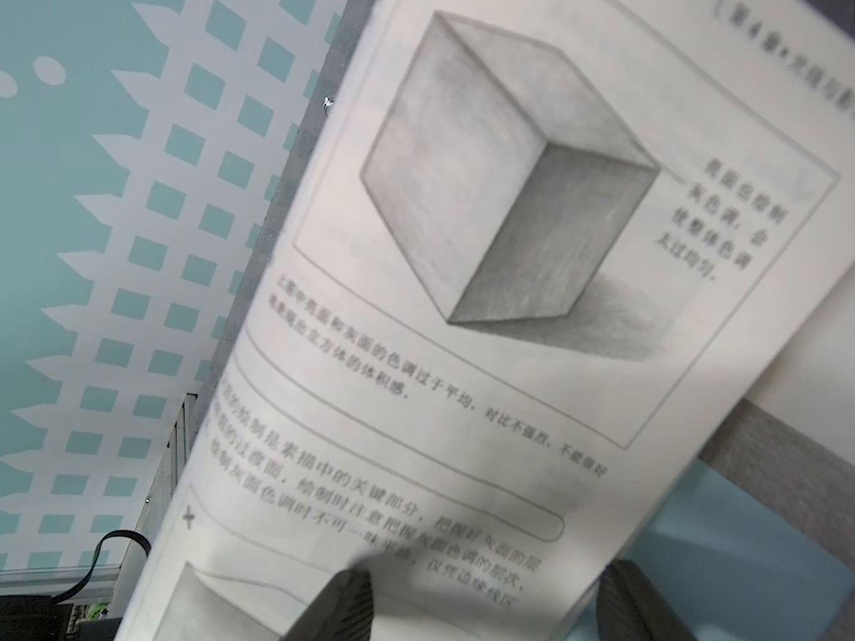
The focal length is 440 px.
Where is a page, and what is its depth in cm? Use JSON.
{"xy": [613, 165], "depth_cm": 7.1}
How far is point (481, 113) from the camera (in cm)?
7.0
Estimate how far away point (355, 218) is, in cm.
7.9
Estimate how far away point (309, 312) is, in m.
0.083
